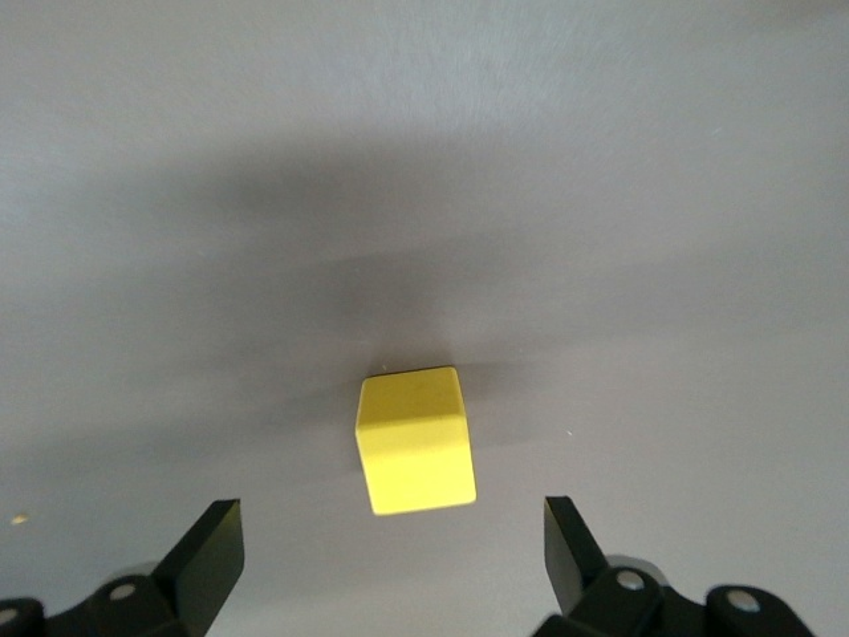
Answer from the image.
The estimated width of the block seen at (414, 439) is 5.0 centimeters.
